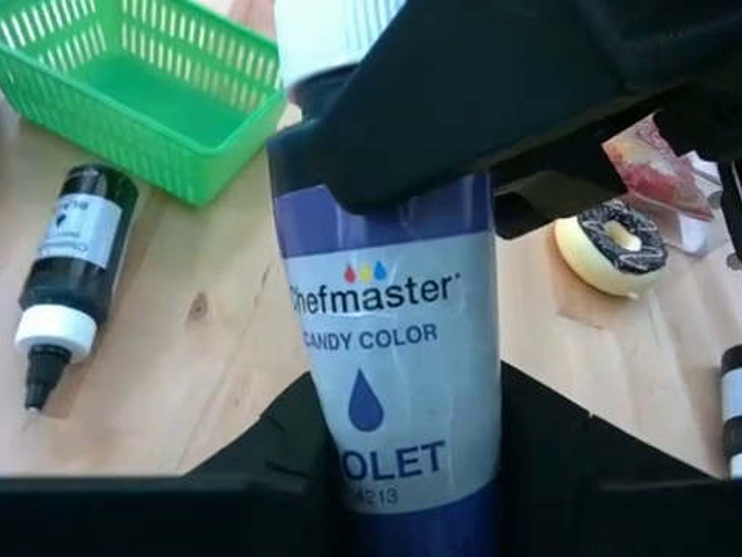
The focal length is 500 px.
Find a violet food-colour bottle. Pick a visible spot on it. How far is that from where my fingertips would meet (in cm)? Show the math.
Where the fingertips would meet: pixel (414, 371), depth ≈ 11.0 cm
Violet food-colour bottle: pixel (393, 310), depth ≈ 6.5 cm
Ahead = object depth - fingertip depth = 6.5 - 11.0 = -4.5 cm
Right of the fingertips ≈ -0.7 cm
Down from the fingertips ≈ -1.6 cm
Total distance = sqrt(ahead^2 + right^2 + down^2) = sqrt((-4.5)^2 + (-0.7)^2 + (-1.6)^2) = 4.8 cm
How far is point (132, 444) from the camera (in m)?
0.206
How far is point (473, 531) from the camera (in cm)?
7.3
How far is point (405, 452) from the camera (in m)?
0.069
